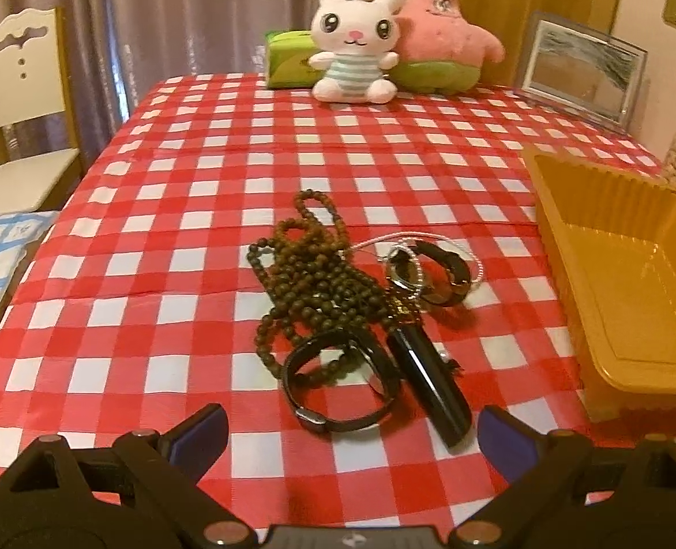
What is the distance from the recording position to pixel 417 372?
0.230m

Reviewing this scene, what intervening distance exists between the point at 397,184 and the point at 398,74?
293 millimetres

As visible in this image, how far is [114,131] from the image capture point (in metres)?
1.476

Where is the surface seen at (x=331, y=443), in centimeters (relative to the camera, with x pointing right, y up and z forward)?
(-0.4, -8.9, 21.6)

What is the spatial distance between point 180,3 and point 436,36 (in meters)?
1.146

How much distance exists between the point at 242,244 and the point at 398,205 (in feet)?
0.489

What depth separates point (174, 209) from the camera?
37.0cm

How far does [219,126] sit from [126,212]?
0.652 ft

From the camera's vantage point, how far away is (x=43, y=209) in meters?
1.005

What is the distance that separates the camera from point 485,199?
1.347 feet

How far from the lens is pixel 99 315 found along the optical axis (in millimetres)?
271

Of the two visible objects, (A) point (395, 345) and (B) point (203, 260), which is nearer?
(A) point (395, 345)

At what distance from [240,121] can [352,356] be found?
0.389 metres

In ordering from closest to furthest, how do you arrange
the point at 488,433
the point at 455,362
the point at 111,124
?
1. the point at 488,433
2. the point at 455,362
3. the point at 111,124

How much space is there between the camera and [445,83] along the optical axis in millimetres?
618

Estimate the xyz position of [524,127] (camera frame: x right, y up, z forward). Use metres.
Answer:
(0.277, 0.227, 0.579)

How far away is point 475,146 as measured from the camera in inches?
19.92

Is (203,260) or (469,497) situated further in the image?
(203,260)

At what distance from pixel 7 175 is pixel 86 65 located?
502mm

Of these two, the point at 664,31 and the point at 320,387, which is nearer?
the point at 320,387

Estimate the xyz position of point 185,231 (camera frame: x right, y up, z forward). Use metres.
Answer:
(-0.128, 0.037, 0.346)

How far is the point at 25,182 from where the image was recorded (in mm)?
1060

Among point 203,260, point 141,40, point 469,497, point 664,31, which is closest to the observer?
point 469,497
